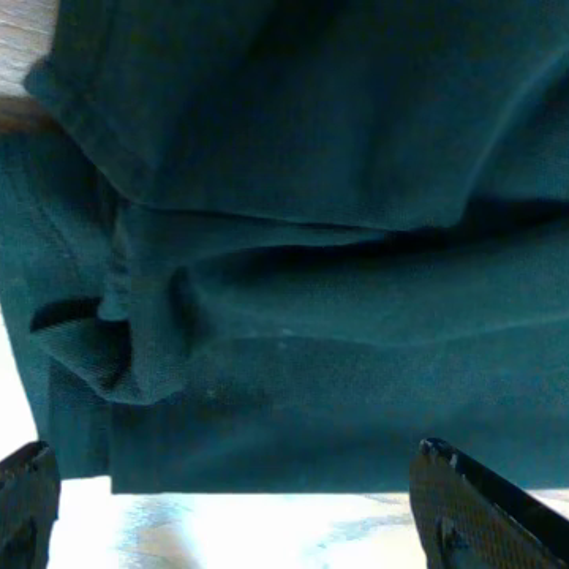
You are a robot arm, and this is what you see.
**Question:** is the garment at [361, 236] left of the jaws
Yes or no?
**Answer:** no

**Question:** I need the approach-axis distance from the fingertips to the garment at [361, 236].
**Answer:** About 5.0 cm along the axis.

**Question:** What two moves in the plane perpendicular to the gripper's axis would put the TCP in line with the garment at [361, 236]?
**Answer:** Move 3.2 cm to the right and 2.7 cm up.

